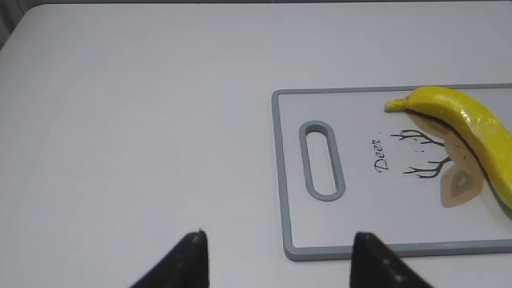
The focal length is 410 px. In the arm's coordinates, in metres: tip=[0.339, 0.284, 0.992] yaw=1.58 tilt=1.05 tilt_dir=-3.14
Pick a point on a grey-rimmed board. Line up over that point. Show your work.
Grey-rimmed board: at (414, 224)
Going straight down, the gripper lands: below the image
Gap right in the image ≈ 0.138 m
Gap up in the image ≈ 0.152 m
Image right, in the arm's axes = (cos(yaw), sin(yaw)) = (cos(1.58), sin(1.58)) = (-0.009, 1.000)
Image up, in the arm's axes = (-sin(yaw), cos(yaw)) = (-1.000, -0.009)
Move = gap right × image right + gap up × image up = 0.138 × (-0.009, 1.000) + 0.152 × (-1.000, -0.009) = (-0.153, 0.137) m
Goal = tip + move = (0.339, 0.284) + (-0.153, 0.137) = (0.186, 0.421) m
Distance to move = √((-0.153)² + 0.137²) = 0.205 m
Already lined up (within 0.02 m)? 0.205 ≥ 0.02, so no
